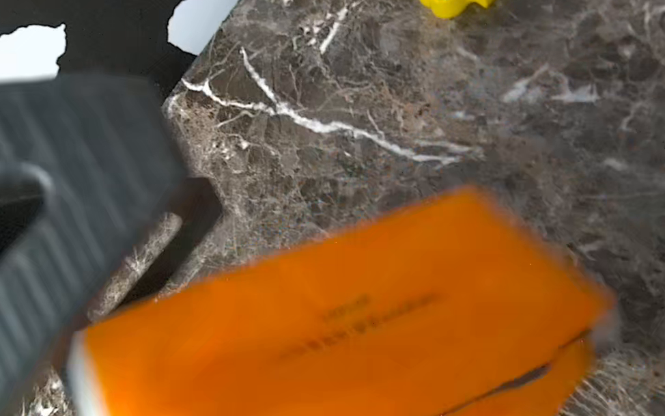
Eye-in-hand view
Q: How far does the camera sit from point 622,399?
A: Around 21.4 centimetres.
Q: Please tell me whether point 438,13 or point 577,85 is farther from the camera.
A: point 438,13
Q: How far off is point 616,127 from whoever took this picture?
A: Maybe 25.5 centimetres.
